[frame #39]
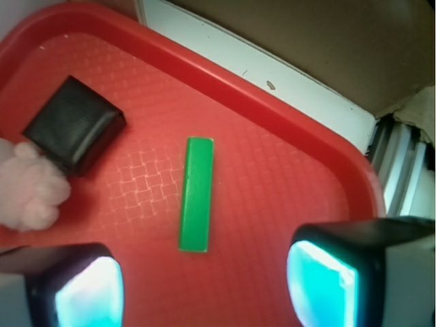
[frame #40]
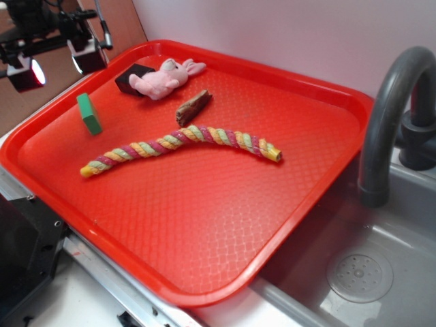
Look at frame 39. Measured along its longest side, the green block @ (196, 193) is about 64 mm.
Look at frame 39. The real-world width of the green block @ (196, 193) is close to 16 mm.
